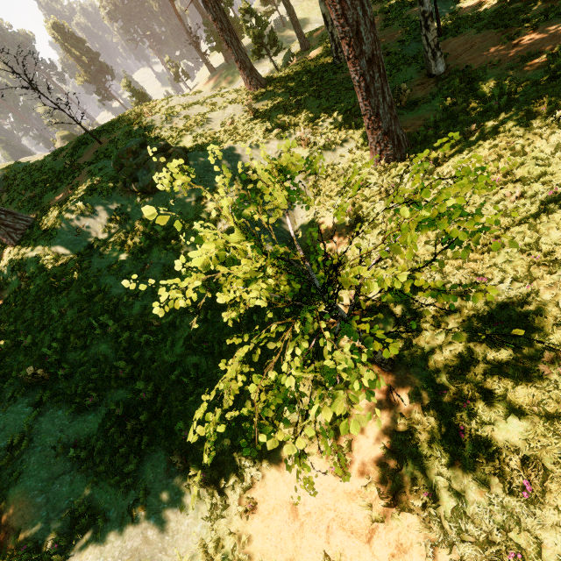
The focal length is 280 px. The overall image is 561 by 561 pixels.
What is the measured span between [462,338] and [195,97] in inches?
968

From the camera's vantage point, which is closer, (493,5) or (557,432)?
(557,432)

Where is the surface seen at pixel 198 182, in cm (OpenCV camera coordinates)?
(-348, -415, 1191)

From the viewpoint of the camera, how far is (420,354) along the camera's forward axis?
5.93 m

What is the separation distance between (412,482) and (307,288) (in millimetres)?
5041

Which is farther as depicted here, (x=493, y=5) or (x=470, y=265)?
(x=493, y=5)

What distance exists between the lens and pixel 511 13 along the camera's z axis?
11953 millimetres

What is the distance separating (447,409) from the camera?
5.18 meters

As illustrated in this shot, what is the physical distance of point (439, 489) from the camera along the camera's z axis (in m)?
4.70

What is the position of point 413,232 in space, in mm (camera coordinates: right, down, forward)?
(1245, -448, 2629)

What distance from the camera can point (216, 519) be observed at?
5.90 meters

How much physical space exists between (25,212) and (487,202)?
2134cm

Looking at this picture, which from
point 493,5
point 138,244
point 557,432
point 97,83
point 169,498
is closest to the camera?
point 557,432

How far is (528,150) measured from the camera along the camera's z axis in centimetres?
734

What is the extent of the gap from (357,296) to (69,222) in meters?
13.4

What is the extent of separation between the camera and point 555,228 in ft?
19.6

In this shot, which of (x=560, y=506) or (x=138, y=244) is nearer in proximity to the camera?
(x=560, y=506)

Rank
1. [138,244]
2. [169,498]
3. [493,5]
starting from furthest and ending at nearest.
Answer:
[493,5]
[138,244]
[169,498]

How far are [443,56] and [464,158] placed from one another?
6.35 meters

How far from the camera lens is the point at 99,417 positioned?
304 inches

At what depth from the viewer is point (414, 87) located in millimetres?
12078

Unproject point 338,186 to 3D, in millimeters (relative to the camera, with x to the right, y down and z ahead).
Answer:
(2250, -3638, 10828)

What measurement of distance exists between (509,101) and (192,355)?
480 inches
